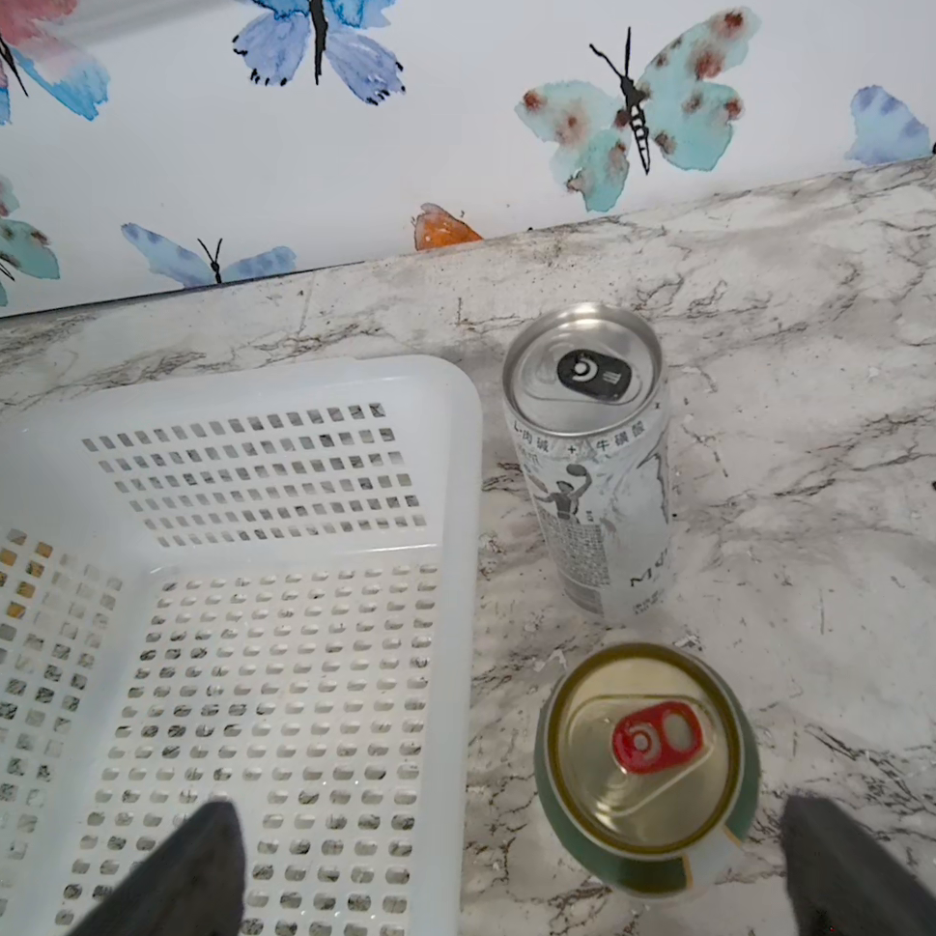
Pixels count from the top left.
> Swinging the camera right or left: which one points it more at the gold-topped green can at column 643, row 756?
right
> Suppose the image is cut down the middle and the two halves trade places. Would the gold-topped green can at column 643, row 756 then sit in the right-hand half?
no
